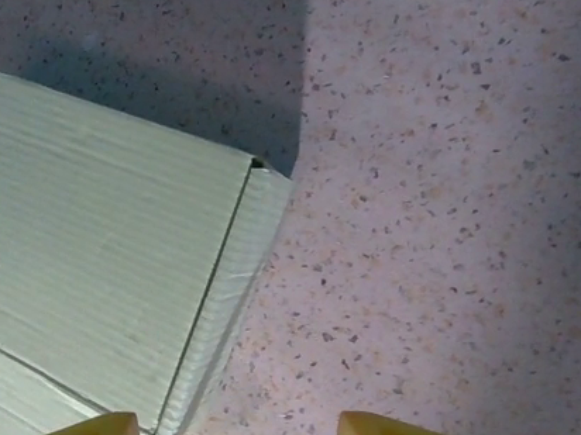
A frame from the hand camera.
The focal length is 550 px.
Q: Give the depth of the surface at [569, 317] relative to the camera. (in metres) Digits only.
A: 0.197
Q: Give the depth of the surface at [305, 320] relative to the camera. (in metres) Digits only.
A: 0.216
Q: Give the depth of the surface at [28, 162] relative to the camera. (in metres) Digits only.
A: 0.202
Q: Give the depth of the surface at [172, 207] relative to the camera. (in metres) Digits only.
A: 0.187
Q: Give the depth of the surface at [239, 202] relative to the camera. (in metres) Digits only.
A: 0.181
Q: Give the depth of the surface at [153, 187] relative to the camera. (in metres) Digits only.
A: 0.189
